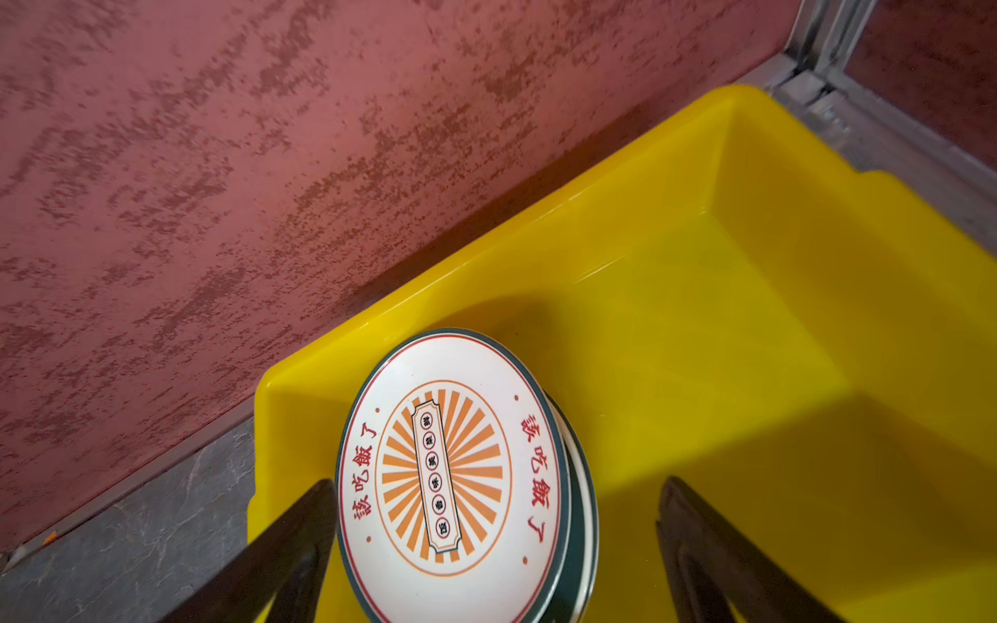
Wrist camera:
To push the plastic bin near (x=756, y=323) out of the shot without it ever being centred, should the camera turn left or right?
Left
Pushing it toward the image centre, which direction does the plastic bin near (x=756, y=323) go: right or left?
Left
